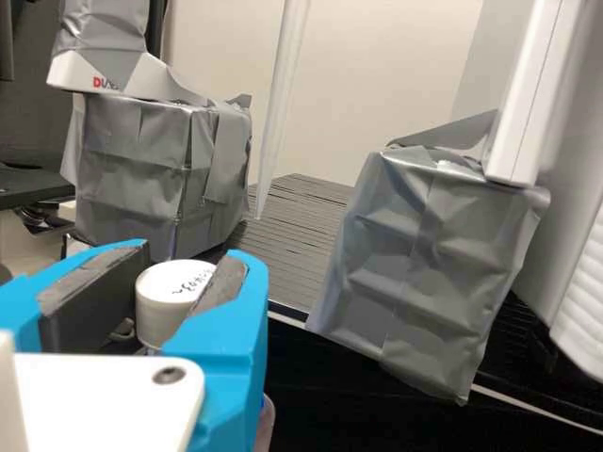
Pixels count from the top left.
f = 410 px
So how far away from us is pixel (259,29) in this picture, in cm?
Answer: It's about 77.6 cm away.
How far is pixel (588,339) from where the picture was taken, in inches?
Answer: 7.1 in, roughly.
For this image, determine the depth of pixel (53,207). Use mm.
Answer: 354 mm or so.
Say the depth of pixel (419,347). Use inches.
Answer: Approximately 8.7 in.
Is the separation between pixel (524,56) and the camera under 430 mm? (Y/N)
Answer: Y.
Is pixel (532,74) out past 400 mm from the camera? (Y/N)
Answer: N.
